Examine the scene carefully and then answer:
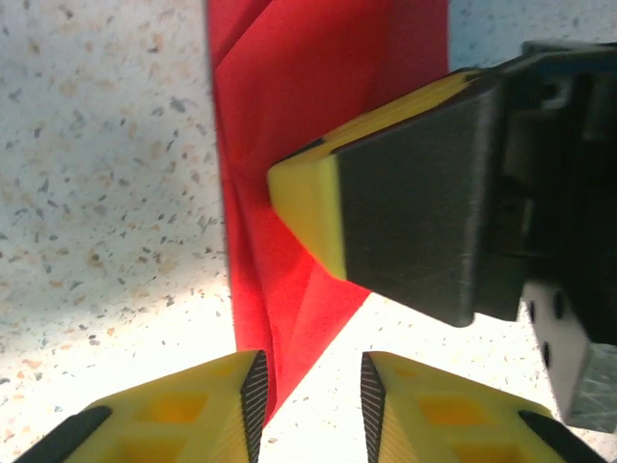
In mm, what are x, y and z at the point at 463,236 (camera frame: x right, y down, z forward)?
(35, 1, 85)

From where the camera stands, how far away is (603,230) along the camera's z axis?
72mm

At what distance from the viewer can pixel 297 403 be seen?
0.15 meters

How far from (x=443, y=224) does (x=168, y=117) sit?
0.08m

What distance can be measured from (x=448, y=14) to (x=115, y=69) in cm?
12.4

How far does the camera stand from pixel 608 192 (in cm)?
7.3

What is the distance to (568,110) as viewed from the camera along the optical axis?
0.08 m

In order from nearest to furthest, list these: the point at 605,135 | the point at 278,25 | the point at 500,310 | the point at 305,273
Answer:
the point at 605,135, the point at 500,310, the point at 278,25, the point at 305,273

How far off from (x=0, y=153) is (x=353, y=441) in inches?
6.50

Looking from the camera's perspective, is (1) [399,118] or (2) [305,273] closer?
(1) [399,118]

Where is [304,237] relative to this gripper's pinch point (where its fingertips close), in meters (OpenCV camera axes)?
(-0.003, -0.032, 0.018)

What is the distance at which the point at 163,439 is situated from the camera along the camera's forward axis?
0.06 m

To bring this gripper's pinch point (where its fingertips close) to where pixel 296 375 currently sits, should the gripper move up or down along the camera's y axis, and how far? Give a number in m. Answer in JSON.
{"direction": "down", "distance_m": 0.022}

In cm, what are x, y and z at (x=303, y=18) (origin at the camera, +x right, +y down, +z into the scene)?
(-0.2, -6.9, 12.1)

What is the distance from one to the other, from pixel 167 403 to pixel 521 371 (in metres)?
0.21

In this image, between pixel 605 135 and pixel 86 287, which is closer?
pixel 605 135

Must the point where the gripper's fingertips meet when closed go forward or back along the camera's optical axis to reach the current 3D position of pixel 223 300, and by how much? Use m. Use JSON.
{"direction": "forward", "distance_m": 0.035}

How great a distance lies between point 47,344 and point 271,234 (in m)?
0.07

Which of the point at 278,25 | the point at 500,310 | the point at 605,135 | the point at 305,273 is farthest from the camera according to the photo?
the point at 305,273

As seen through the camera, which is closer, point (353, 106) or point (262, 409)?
point (262, 409)

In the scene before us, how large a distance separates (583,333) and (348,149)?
0.06 metres

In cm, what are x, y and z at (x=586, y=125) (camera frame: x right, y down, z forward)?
(5.4, -2.1, 7.3)

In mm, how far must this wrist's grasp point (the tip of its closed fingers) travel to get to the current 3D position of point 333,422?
81

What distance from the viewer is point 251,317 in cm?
13.3

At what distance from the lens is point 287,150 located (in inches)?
4.99

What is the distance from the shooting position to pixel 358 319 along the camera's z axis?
0.15 m

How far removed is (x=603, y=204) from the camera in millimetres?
73
